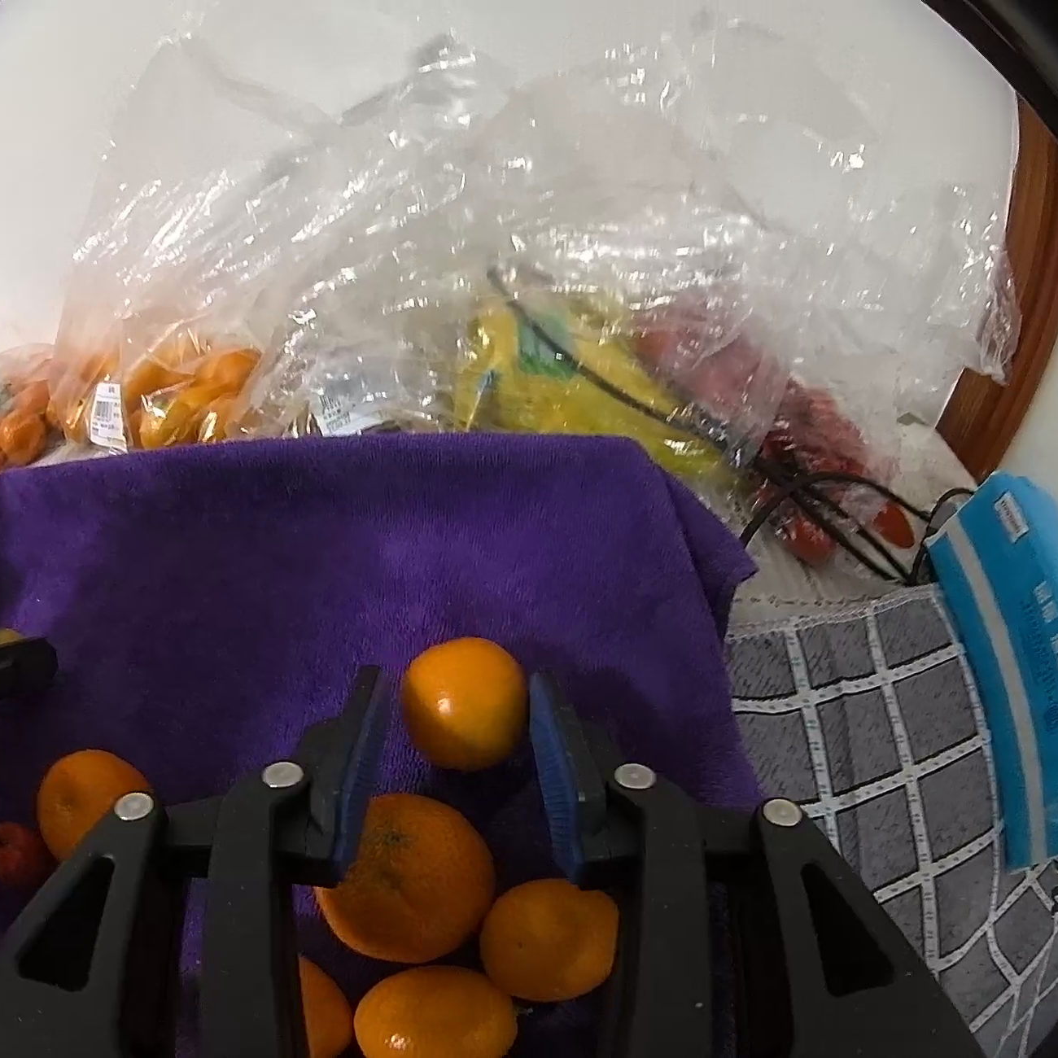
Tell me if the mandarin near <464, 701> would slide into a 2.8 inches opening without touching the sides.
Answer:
yes
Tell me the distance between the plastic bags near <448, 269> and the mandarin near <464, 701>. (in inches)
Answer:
~7.1 inches
